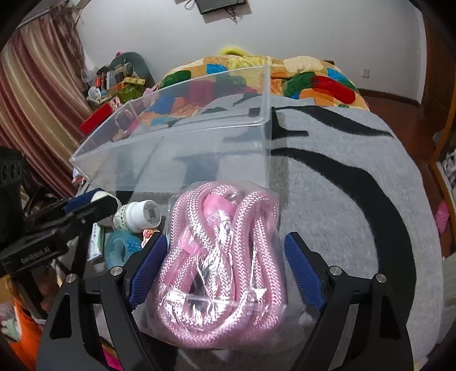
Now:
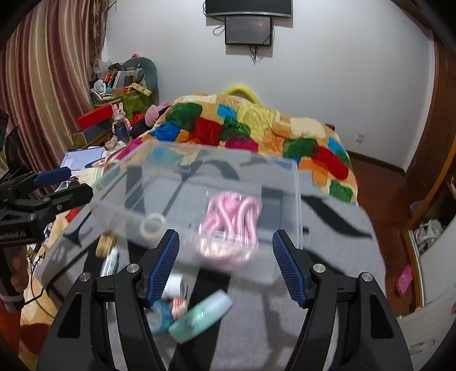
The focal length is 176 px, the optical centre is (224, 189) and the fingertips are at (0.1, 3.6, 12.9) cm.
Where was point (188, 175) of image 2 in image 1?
[174, 122]
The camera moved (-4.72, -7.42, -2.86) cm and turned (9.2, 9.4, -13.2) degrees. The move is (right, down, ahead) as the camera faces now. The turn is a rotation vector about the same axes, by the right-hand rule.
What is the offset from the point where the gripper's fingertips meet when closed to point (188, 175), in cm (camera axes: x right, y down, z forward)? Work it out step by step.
In image 1: (174, 122)
Lens distortion: too large to triangulate
Estimated depth ≈ 31.4 cm
Right of the camera = (x - centre x) * depth / focal length = (188 - 224) * 31.4 / 176 = -6.4 cm
Down from the camera = (y - centre y) * depth / focal length = (175 - 189) * 31.4 / 176 = -2.5 cm
Offset = (right, down, depth) - fingertips = (-6.4, -2.5, 31.4) - (0.1, 3.6, 12.9) = (-6.5, -6.1, 18.5) cm
Is that point where the fingertips would close? no
